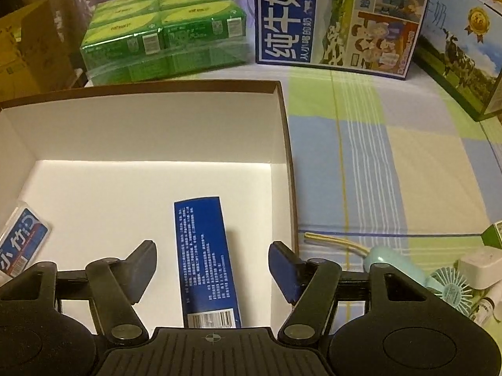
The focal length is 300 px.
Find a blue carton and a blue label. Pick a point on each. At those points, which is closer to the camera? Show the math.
Blue carton: pixel (334, 4), depth ≈ 36.0 cm
Blue label: pixel (208, 290), depth ≈ 19.6 cm
Compare the depths: 19.6 < 36.0
Closer: blue label
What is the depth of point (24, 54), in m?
0.79
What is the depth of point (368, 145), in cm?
35.1
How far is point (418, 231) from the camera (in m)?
0.27
